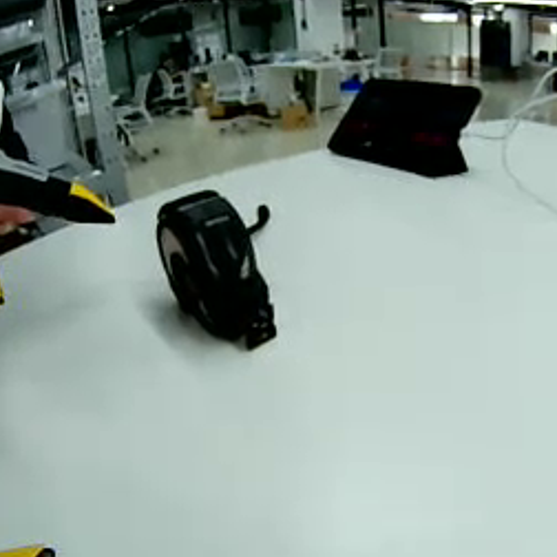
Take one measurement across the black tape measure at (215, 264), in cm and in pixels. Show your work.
Physical span ≈ 9.5 cm
Endpoints: (211, 190), (219, 336)
Span in the image = sqrt((219 - 211)^2 + (336 - 190)^2) = 146 px
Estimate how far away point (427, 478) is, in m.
0.20
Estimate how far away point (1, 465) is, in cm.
21.6
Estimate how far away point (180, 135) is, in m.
4.14
